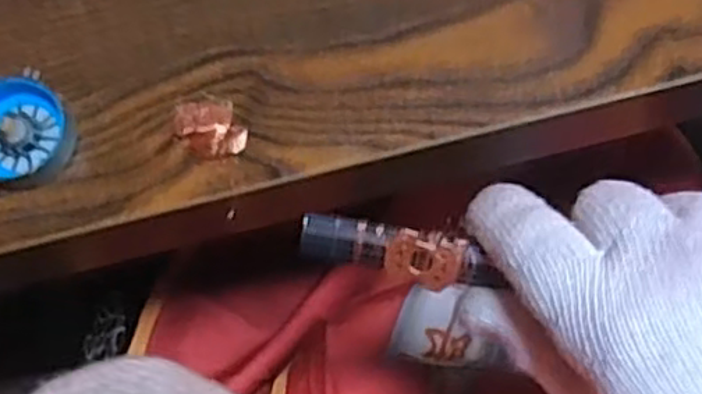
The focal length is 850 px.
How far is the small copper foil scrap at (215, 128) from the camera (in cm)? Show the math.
Edge pixels: (173, 129), (248, 130)
Actual size ≈ 2.8 cm
Size in the image = sqrt((248 - 173)^2 + (130 - 129)^2) = 75 px
Depth = focal length * actual size / size in the image = 850 * 2.8 / 75 = 31.7 cm
